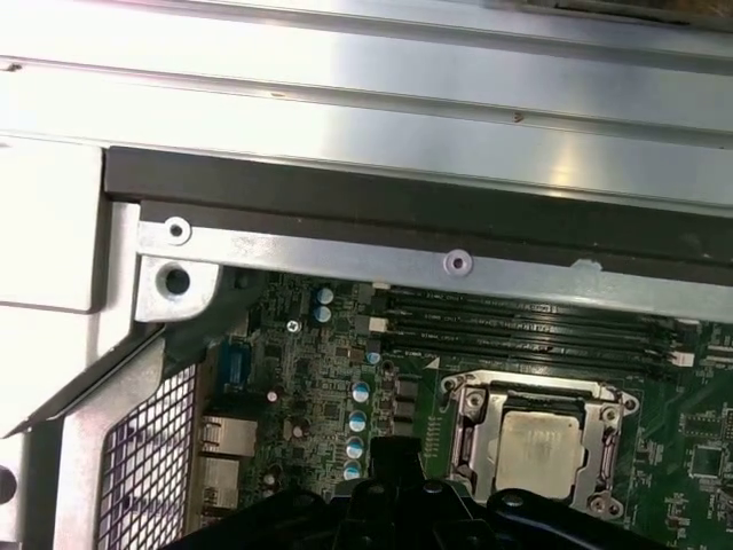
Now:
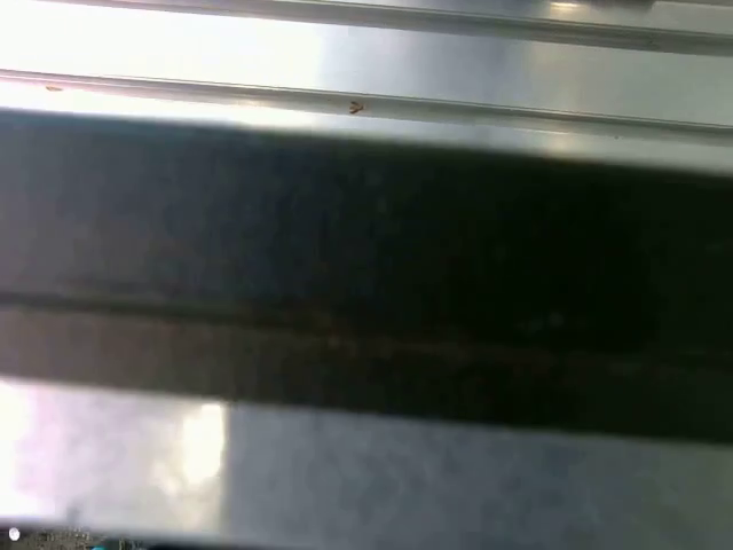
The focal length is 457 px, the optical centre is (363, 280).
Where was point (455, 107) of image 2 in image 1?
[599, 120]
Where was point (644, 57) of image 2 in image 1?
out of view
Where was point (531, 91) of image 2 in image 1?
[660, 109]
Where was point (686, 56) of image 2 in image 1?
out of view
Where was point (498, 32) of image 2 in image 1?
[638, 61]
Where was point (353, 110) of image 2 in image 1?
[517, 119]
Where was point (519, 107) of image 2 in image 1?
[650, 122]
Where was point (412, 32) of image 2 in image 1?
[570, 59]
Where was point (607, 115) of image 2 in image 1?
[718, 129]
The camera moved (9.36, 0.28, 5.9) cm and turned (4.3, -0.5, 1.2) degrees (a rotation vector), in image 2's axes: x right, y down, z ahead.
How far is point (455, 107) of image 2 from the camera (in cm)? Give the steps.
Same point in image 1: (599, 120)
Lens distortion: small
Without the rotation = (599, 120) rotated by (-4.3, 0.5, -1.2) degrees = (595, 152)
Disparity in x = 595 - 455 = 140 px
Pixels from centre = 595 - 363 = 232 px
Depth = (focal length · move right - pixels from centre · move ahead) / disparity = (457 · 9.36 - 232 · 5.9) / 140 = (4277.52 - 1368.8) / 140 = 2908.72 / 140 = 20.8 cm
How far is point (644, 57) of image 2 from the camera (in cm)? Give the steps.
Same point in image 1: out of view, so can't triangulate
Estimated depth ≈ 19.8 cm
